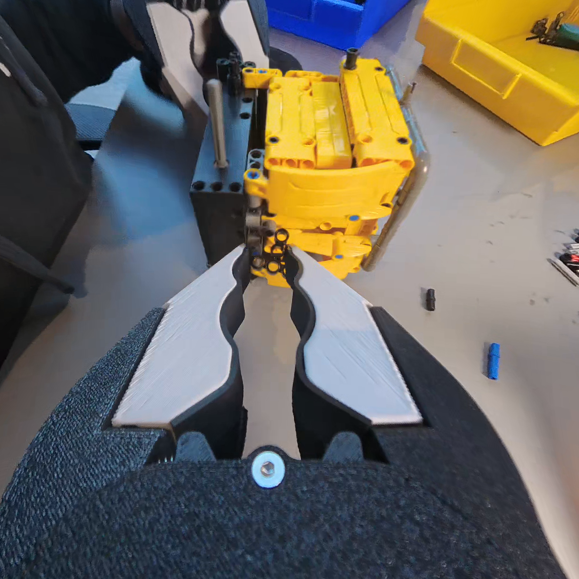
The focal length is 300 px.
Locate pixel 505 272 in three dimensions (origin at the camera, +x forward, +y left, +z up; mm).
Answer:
(239, -165, 14)

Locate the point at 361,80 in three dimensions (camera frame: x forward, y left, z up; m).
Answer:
(0.150, -0.036, 0.107)

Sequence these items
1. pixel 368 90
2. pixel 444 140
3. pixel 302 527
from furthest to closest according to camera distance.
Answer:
pixel 444 140
pixel 368 90
pixel 302 527

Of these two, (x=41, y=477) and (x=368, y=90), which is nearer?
(x=41, y=477)

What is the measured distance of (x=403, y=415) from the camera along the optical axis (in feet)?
0.22

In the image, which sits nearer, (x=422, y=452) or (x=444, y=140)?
(x=422, y=452)

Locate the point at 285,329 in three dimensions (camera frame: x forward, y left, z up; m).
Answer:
(0.205, 0.004, -0.027)

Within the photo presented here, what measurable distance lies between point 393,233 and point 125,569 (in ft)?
0.53

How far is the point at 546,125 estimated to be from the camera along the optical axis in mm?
295

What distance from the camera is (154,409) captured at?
6.5cm

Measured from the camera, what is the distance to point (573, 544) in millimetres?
164

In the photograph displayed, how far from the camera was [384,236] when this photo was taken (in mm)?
167

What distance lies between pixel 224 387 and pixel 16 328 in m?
0.21

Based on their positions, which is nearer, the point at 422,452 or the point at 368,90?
the point at 422,452

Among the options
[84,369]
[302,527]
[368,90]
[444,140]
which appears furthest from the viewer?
[444,140]

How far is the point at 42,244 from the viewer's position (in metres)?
0.21

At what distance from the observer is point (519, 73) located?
28.7 cm

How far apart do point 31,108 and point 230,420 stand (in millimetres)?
275

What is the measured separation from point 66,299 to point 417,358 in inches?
8.95

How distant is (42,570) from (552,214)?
36.5 centimetres

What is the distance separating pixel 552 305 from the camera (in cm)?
22.8

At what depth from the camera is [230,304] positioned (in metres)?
0.10

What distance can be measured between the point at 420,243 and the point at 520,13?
415 mm
